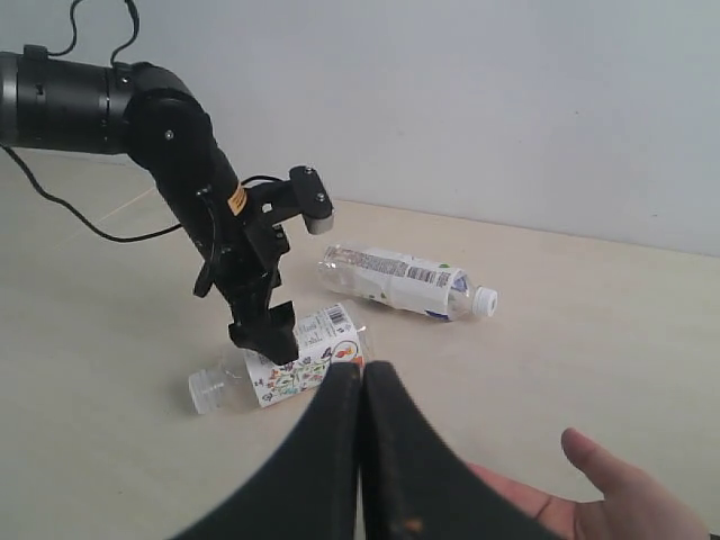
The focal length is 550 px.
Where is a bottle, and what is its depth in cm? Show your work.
Pixel: (403, 281)
Edges: (320, 261), (496, 305)
Size in the image = √((496 − 320)² + (305 − 261)²) = 181 px
Physical size ≈ 21.6 cm
Distance from the camera = focal length × physical size ÷ size in the image = 550 × 21.6 ÷ 181 = 65.6 cm
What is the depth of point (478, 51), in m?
0.64
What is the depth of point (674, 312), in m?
0.58
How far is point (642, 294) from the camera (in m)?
0.61
